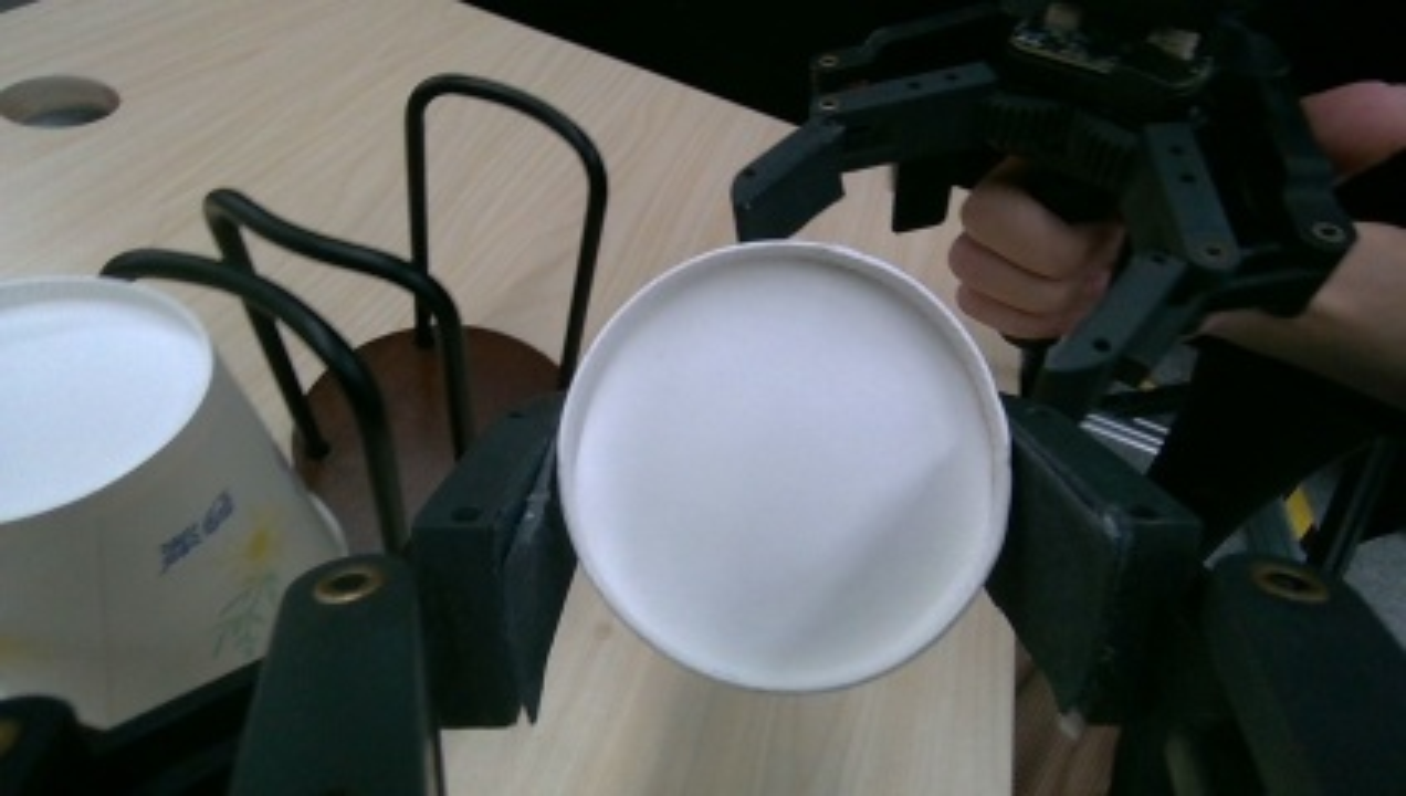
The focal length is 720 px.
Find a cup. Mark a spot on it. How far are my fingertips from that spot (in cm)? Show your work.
Where the fingertips would meet: pixel (765, 446), depth: about 11.4 cm
Cup: pixel (784, 446), depth: about 8.4 cm
Forward = object depth - fingertip depth = 8.4 - 11.4 = -3.0 cm
Right of the fingertips: about 0.0 cm
Down from the fingertips: about -0.2 cm
Straight-line distance = sqrt(forward^2 + right^2 + down^2) = sqrt((-3.0)^2 + 0.0^2 + (-0.2)^2) = 3.0 cm
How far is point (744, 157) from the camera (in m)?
0.470
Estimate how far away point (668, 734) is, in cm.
23.2
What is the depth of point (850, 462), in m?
0.083
